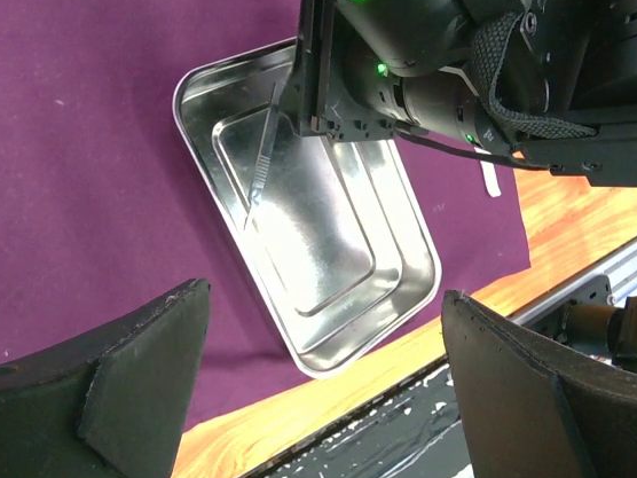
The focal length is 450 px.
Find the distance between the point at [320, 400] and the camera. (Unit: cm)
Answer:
39.1 centimeters
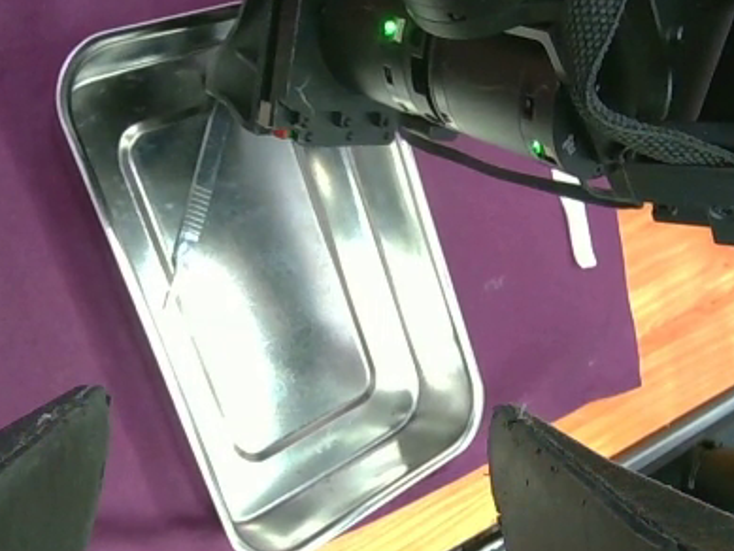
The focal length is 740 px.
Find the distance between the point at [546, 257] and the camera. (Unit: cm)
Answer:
48.8 centimeters
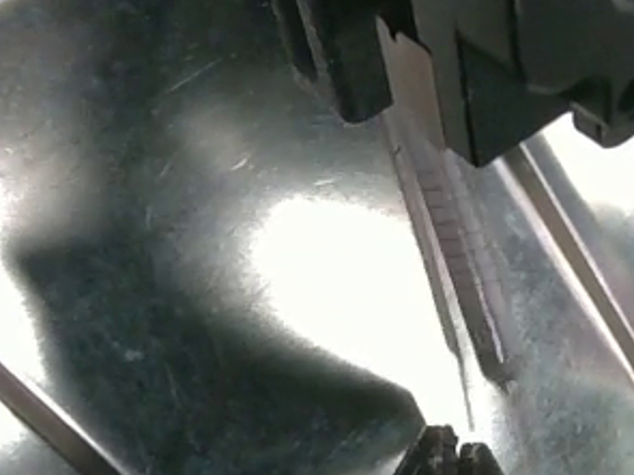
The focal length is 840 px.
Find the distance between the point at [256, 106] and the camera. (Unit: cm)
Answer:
14.2 centimeters
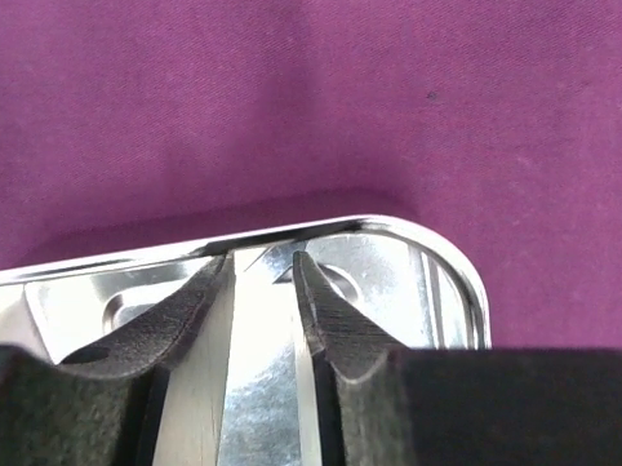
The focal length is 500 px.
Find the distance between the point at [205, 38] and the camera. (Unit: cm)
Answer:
14.2 centimeters
